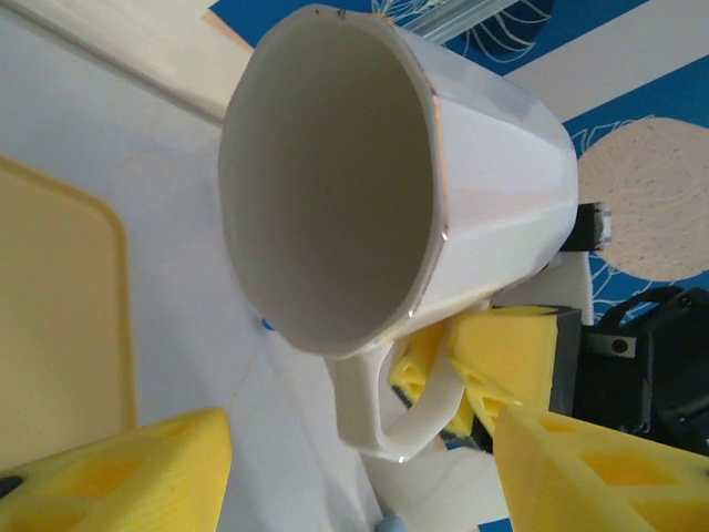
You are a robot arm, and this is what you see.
> Would the spot at pixel (636, 36) be farther from the viewpoint than the spot at pixel (12, 153)? True or false?
true
> Which is nearer to us in this shot, the spot at pixel (613, 402) or the spot at pixel (69, 109)?
spot at pixel (613, 402)
> Is the gap between the camera and the spot at pixel (501, 426) smaller than 2 in? True or false?
false
> How do the spot at pixel (583, 251) and the spot at pixel (566, 17) compare, which is closer to the camera?
spot at pixel (583, 251)
> Can you estimate how far the spot at pixel (613, 402) is from the spot at pixel (566, 17) (inches)? Roughly is fine. Just the number.
27
